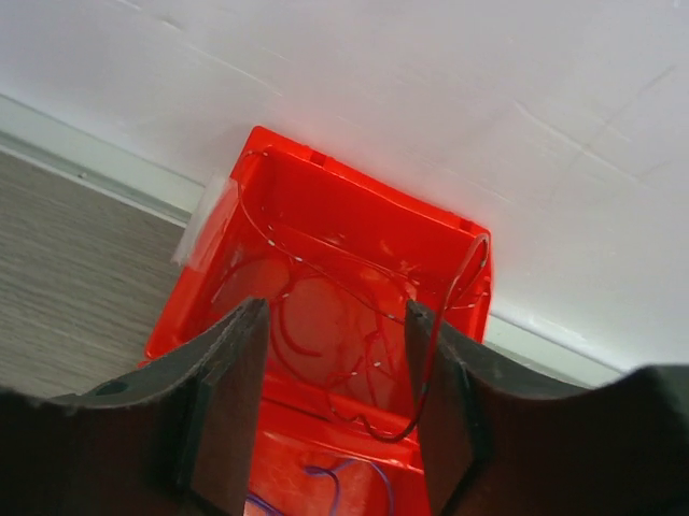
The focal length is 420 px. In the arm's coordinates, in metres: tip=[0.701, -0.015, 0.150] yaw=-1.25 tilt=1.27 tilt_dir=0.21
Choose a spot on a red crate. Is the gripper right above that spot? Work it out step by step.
Red crate: at (324, 241)
Spot straight below the gripper: (270, 359)
Offset right in the picture ≈ 0.029 m
Offset up in the picture ≈ 0.077 m
Picture right, in the arm's axes = (cos(yaw), sin(yaw)) = (cos(-1.25), sin(-1.25)) = (0.315, -0.949)
Picture up, in the arm's axes = (-sin(yaw), cos(yaw)) = (0.949, 0.315)
Move = offset right × picture right + offset up × picture up = 0.029 × (0.315, -0.949) + 0.077 × (0.949, 0.315) = (0.082, -0.003) m
Goal = tip + move = (0.701, -0.015) + (0.082, -0.003) = (0.783, -0.018) m
Length of the move = √(0.082² + (-0.003)²) = 0.082 m
Lined up (within 0.02 m)? 0.082 ≥ 0.02, so no
